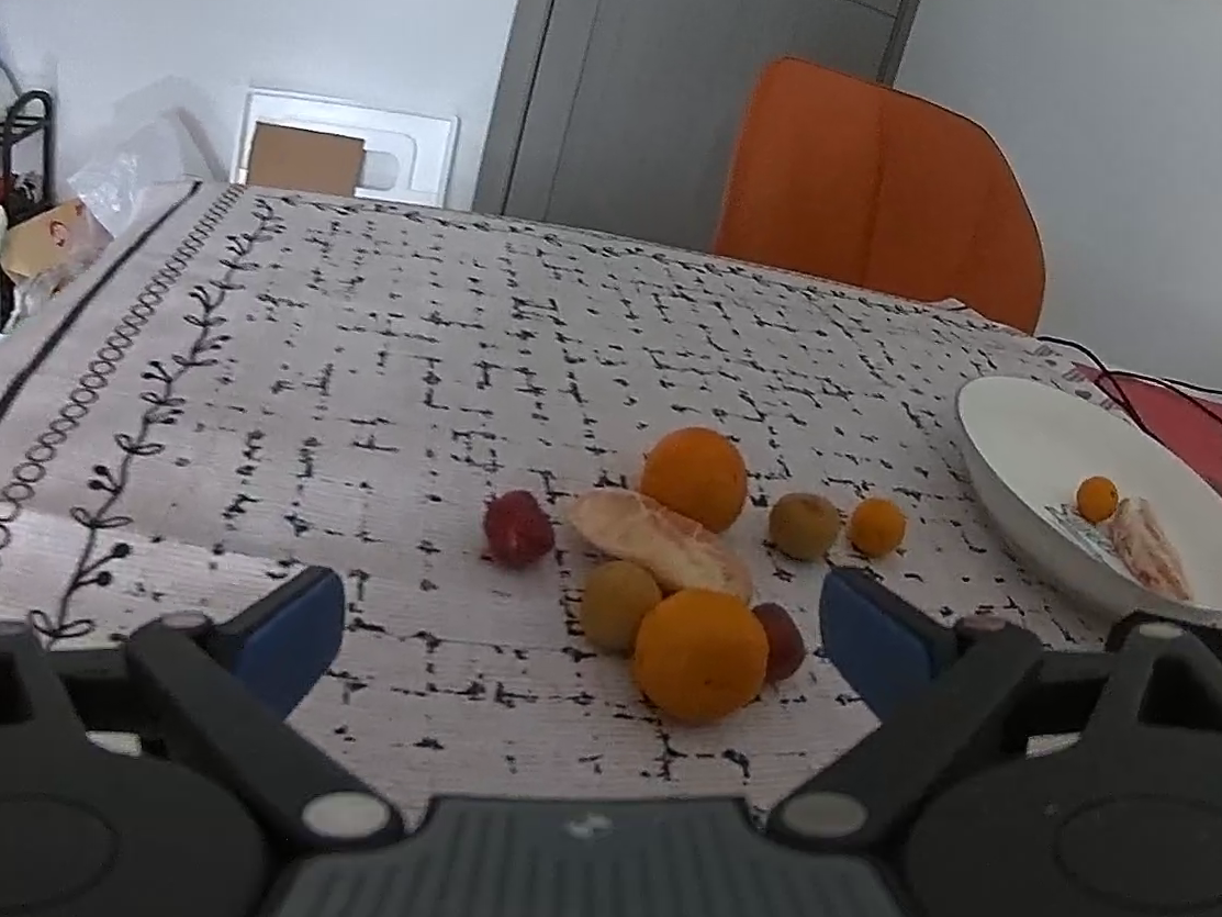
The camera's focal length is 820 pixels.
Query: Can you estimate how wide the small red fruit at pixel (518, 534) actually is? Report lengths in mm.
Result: About 22 mm across.
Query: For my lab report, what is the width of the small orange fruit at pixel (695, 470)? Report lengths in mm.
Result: 39 mm or so.
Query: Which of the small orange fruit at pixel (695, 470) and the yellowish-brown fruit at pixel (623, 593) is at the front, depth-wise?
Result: That's the yellowish-brown fruit.
